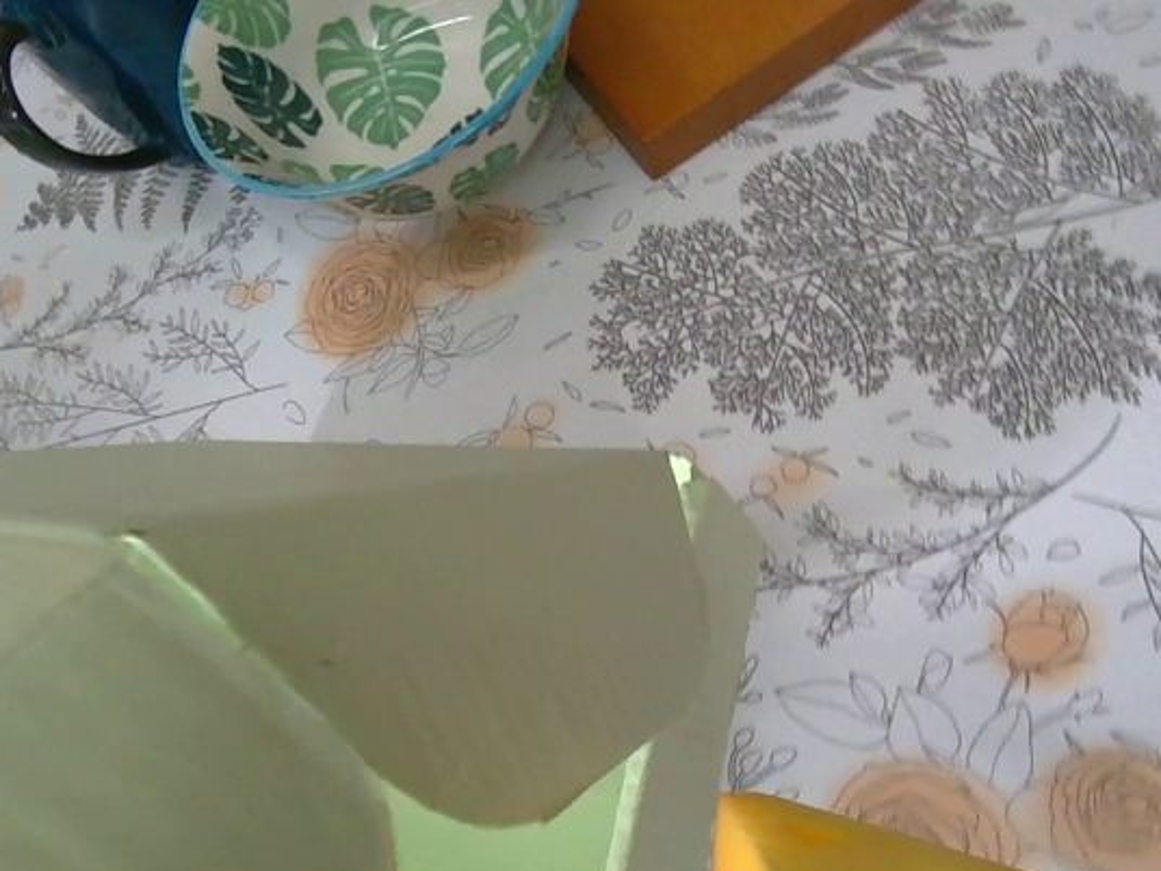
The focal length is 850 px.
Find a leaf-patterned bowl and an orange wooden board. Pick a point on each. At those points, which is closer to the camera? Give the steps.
Leaf-patterned bowl: pixel (375, 107), depth ≈ 27.8 cm
Orange wooden board: pixel (674, 74), depth ≈ 24.0 cm
Comparison: 24.0 < 27.8
Answer: orange wooden board
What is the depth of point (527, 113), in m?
0.22
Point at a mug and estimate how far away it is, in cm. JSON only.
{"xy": [111, 53], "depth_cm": 25.4}
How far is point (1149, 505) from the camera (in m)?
0.19
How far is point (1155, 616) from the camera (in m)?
0.18
